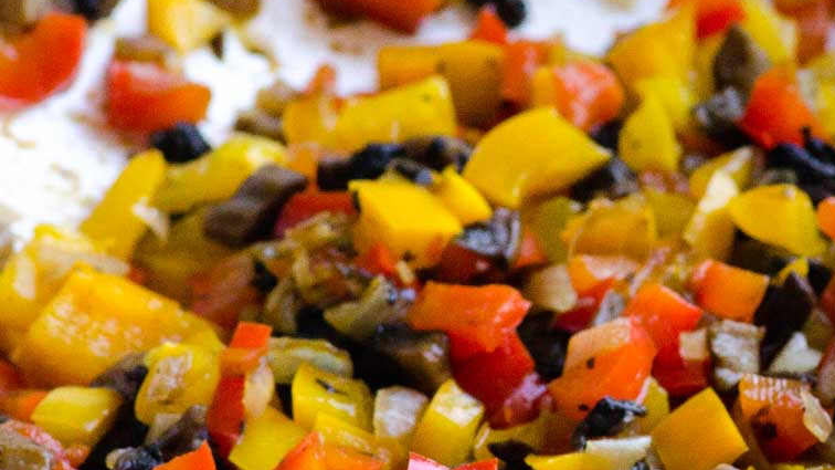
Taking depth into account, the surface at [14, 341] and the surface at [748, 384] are 8.2 centimetres apart.
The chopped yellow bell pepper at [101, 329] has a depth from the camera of 34.2 centimetres.
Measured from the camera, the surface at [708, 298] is 34.3 centimetres away.
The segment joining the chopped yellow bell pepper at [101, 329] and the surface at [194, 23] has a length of 4.9 centimetres.
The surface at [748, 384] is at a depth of 32.8 centimetres.
